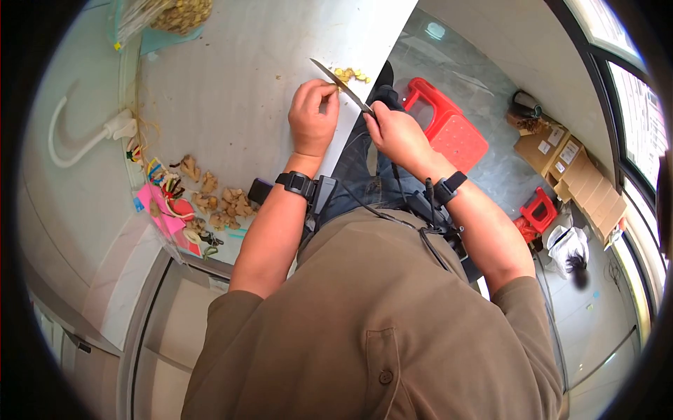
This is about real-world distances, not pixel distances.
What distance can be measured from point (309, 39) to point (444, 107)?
0.70 m

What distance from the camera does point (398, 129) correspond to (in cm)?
32.9

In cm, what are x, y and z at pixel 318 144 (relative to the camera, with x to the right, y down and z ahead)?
(-4.7, -10.6, 35.6)

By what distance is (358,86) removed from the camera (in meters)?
0.36

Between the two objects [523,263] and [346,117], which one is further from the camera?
[346,117]

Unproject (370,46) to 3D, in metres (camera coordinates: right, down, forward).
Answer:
(0.044, -0.290, 0.309)

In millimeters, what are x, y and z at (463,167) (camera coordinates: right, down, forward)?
(550, -179, 891)

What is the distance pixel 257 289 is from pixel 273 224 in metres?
0.11

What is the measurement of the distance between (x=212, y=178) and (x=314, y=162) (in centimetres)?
30.2

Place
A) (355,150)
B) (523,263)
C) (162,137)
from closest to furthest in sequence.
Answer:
(523,263) → (162,137) → (355,150)

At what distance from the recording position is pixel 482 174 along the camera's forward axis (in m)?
1.48

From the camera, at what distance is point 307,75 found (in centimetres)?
34.6

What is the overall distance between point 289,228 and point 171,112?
43.0 cm

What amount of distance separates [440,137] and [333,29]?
66.1 centimetres

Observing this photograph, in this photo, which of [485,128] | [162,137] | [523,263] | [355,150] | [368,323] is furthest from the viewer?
[485,128]

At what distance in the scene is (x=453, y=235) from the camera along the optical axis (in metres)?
0.38

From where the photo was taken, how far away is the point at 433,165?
0.33 meters

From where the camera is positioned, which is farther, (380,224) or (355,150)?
(355,150)

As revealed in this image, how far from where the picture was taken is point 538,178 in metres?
1.59

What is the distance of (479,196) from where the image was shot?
11.31 inches

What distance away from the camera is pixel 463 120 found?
743 millimetres

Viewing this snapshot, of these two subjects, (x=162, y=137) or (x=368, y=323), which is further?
(x=162, y=137)

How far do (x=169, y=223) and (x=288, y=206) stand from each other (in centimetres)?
55.5
